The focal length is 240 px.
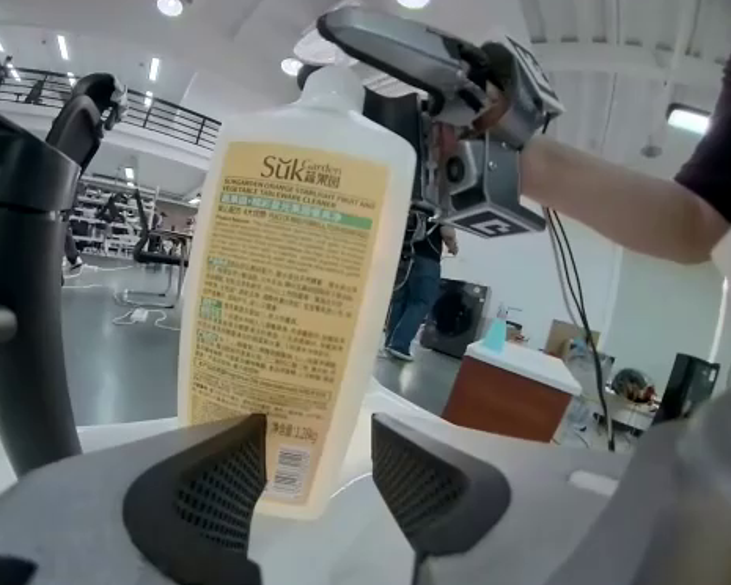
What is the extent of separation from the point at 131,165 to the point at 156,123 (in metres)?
1.331

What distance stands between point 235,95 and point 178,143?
204.7 cm

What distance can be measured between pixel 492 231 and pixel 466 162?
6.6 cm

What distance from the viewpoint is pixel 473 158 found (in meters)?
0.141

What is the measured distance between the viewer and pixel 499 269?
3.158 metres

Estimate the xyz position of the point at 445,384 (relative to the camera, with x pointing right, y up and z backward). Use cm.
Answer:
(64.4, -71.4, -179.4)

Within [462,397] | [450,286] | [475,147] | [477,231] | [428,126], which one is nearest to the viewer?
[475,147]

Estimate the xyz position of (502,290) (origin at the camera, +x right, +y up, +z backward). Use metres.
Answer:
(1.867, 0.037, -3.113)

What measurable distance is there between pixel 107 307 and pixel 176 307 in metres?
0.610

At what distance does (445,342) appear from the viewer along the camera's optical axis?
278.9cm

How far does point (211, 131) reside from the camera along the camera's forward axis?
431.8 cm

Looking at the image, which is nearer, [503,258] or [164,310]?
[164,310]

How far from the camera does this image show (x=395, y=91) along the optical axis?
4251mm

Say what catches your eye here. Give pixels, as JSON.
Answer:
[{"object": "printed label", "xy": [299, 298]}, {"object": "faucet", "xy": [25, 298]}]

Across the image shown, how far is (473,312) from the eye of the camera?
103.65 inches

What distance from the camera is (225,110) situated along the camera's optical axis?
14.357ft

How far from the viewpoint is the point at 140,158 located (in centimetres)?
340.4

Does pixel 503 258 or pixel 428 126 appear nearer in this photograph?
pixel 428 126
